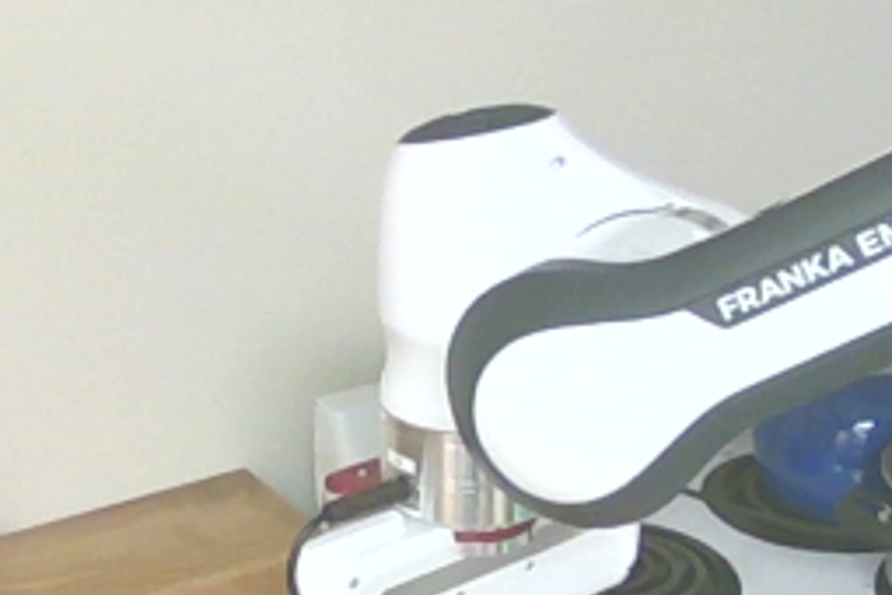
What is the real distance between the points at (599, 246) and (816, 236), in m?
0.098
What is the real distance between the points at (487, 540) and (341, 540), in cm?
7.1
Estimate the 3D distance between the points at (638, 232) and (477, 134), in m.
0.080
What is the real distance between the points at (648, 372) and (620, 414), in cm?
1.7
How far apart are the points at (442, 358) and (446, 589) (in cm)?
11.6
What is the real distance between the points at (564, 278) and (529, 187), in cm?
9.8
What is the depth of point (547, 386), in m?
0.480
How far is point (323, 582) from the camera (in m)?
0.616
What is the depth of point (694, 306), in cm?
45.9
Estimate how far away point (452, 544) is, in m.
0.643
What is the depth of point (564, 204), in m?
0.572
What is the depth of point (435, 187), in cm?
57.4
